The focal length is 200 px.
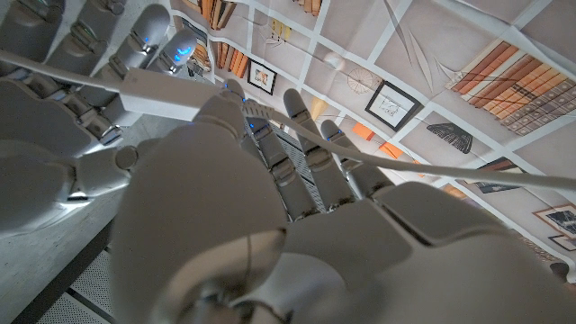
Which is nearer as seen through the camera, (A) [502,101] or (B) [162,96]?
(B) [162,96]

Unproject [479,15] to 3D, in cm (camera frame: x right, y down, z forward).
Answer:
(33.3, -23.7, 34.1)

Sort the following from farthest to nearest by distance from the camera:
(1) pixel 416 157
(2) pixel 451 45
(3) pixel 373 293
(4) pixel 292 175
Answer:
(1) pixel 416 157, (2) pixel 451 45, (4) pixel 292 175, (3) pixel 373 293

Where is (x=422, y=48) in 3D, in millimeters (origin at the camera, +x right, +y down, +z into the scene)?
(284, -223, 409)

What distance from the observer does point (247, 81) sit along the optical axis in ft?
2.419

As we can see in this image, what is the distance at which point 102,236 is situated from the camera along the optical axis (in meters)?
1.078

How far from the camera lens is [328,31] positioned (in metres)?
0.480

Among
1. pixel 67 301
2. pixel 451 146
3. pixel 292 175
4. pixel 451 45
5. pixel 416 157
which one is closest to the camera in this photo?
pixel 292 175

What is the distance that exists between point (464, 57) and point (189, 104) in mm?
504

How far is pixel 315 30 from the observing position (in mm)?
495

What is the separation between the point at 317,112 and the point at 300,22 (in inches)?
9.56

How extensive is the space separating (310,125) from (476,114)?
0.499m

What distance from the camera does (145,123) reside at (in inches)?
39.15

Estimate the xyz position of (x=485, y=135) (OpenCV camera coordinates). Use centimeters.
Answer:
(45.6, -6.6, 45.3)

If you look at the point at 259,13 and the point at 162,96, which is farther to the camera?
the point at 259,13

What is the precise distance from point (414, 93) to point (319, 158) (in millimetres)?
475

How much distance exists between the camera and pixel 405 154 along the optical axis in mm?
594

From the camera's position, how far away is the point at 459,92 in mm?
426

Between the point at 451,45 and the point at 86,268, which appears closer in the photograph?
the point at 451,45

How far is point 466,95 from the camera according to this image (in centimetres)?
42.4

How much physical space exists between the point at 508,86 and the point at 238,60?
0.690 metres

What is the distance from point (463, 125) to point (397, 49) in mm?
227

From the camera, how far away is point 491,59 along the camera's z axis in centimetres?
36.9
